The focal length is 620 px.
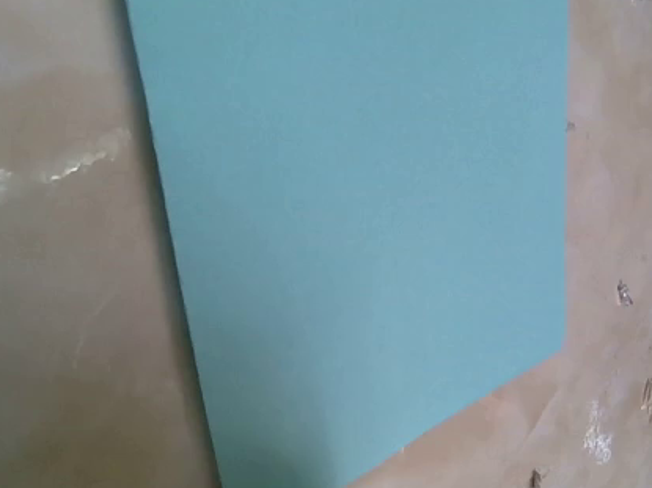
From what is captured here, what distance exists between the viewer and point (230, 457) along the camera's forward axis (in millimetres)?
86

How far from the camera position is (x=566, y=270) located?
145mm

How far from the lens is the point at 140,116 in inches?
3.04

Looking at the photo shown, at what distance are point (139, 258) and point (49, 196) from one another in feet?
0.041

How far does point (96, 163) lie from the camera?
0.074 metres

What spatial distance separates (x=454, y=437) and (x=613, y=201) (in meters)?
0.080

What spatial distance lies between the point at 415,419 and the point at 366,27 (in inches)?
2.68

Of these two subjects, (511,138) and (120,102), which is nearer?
(120,102)

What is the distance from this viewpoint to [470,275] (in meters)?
0.121

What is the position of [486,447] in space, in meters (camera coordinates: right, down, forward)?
(0.034, 0.043, 0.126)

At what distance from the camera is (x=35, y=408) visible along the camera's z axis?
0.069m

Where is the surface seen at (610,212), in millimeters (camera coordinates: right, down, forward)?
(73, -8, 159)

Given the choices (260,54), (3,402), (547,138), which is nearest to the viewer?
(3,402)

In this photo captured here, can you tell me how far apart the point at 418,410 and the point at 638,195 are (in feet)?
0.326

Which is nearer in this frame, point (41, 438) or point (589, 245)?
point (41, 438)

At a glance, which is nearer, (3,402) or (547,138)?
(3,402)

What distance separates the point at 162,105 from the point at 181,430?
0.042m

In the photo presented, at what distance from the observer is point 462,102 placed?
0.117 metres

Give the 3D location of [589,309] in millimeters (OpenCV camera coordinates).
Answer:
(67, 17, 153)

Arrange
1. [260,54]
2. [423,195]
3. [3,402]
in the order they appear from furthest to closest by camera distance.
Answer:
[423,195], [260,54], [3,402]

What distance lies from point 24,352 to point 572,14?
13.3 centimetres

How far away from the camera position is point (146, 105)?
0.078m

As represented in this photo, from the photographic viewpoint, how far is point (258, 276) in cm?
8.8
